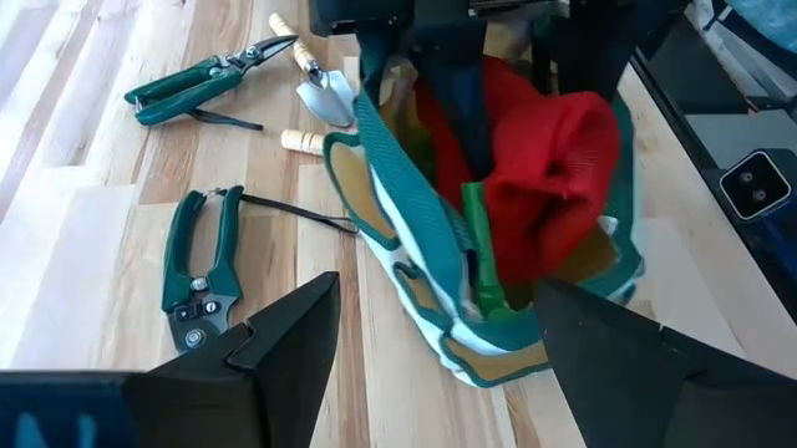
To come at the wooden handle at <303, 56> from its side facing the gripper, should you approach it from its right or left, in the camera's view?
Right.
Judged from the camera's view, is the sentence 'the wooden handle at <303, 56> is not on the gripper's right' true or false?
True.
